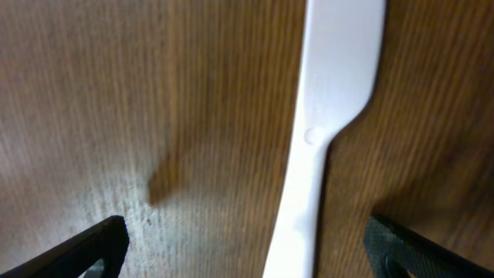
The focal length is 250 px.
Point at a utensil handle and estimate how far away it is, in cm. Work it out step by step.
Pixel: (290, 254)
Opposite edges: (281, 201), (318, 207)
Apparent span = √((318 - 281)² + (207 - 201)²) = 37 px
True span ≈ 1.4 cm
Distance = focal length × true span / apparent span = 250 × 1.4 / 37 = 9.5 cm
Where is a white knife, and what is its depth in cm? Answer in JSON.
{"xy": [343, 22], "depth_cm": 7.4}
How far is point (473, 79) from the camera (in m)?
0.077
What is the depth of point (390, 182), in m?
0.091
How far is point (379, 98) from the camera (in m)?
0.082
